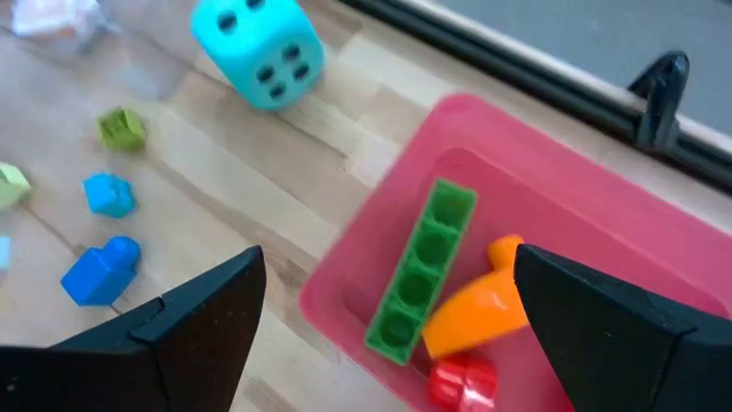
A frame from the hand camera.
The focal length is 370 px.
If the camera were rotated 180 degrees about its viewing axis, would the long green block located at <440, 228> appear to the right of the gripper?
no

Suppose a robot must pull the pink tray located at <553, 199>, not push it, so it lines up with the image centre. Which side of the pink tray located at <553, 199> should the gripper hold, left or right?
left

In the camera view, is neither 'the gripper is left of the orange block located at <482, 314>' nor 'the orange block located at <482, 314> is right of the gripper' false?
yes

